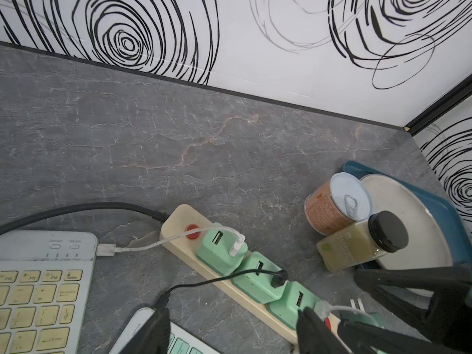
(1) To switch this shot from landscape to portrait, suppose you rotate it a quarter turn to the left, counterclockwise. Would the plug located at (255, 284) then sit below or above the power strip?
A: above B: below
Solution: A
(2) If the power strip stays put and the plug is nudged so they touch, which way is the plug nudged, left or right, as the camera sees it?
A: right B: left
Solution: B
